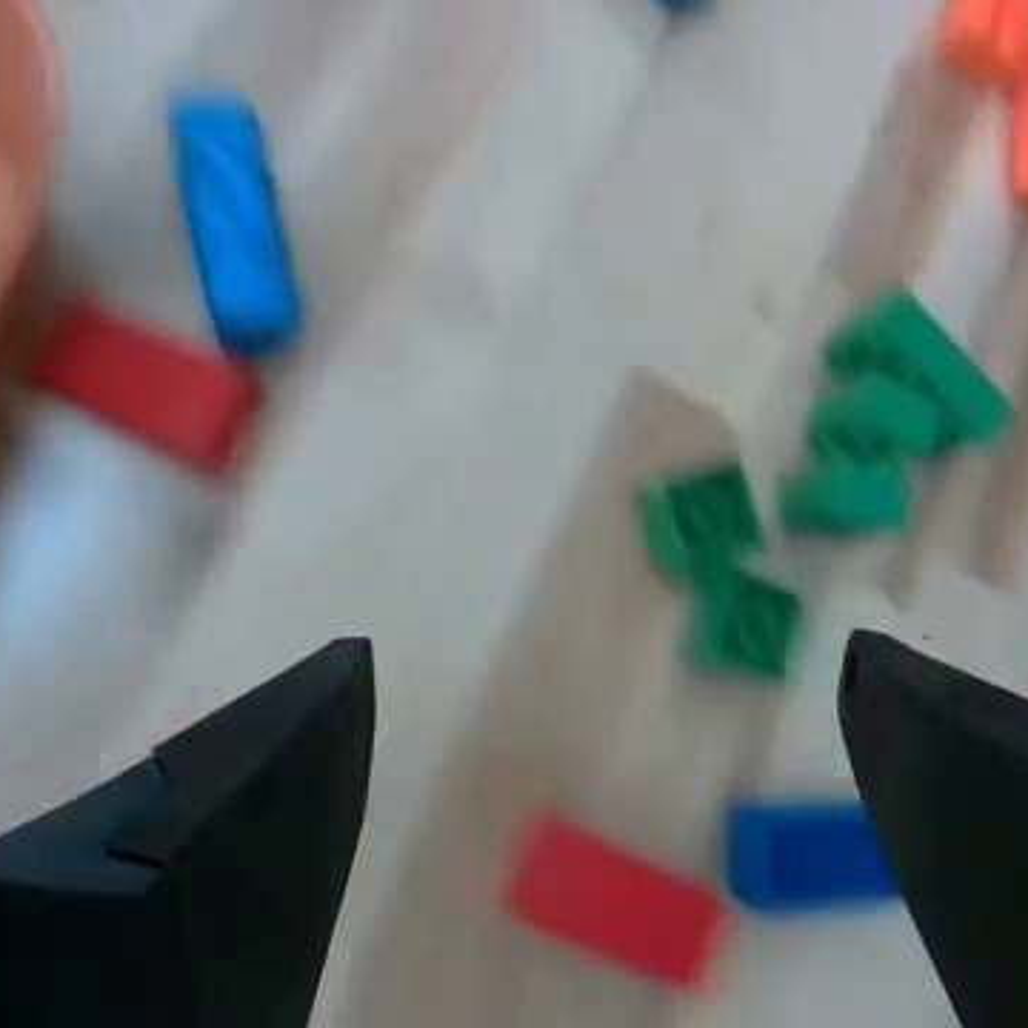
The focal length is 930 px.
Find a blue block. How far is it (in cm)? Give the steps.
Position in the image: (221, 167)
Opposite edges: (204, 96), (266, 351)
Span in the image = √((266 − 204)² + (351 − 96)²) = 262 px
Physical span ≈ 7.0 cm
Depth = focal length × physical span / span in the image = 930 × 7.0 / 262 = 24.8 cm
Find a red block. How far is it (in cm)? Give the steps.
Position in the image: (589, 895)
Opposite edges: (522, 859), (715, 952)
Span in the image = √((715 − 522)² + (952 − 859)²) = 214 px
Physical span ≈ 6.4 cm
Depth = focal length × physical span / span in the image = 930 × 6.4 / 214 = 27.8 cm
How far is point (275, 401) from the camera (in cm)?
27.7
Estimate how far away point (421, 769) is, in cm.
27.9
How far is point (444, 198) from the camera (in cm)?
30.2
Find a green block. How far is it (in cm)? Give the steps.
Position in the image: (698, 515)
Opposite edges: (647, 542), (752, 505)
Span in the image = √((752 − 647)² + (542 − 505)²) = 111 px
Physical span ≈ 3.6 cm
Depth = focal length × physical span / span in the image = 930 × 3.6 / 111 = 30.2 cm
